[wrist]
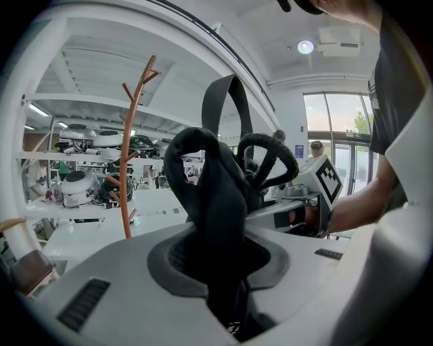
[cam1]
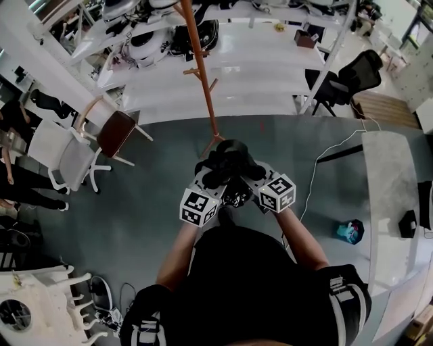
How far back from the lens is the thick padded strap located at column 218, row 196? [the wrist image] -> The camera's distance to the thick padded strap located at column 218, row 196 comes out to 3.6 inches.
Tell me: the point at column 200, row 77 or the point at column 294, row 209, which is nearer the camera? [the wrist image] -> Of the point at column 200, row 77 and the point at column 294, row 209, the shallower in depth is the point at column 294, row 209.
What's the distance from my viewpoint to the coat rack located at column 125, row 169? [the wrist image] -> The distance between the lens and the coat rack located at column 125, row 169 is 15.2 inches.
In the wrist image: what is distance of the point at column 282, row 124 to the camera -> Looking through the camera, the point at column 282, row 124 is about 134.1 inches away.
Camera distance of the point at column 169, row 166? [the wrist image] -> The scene depth at the point at column 169, row 166 is 3.6 inches.
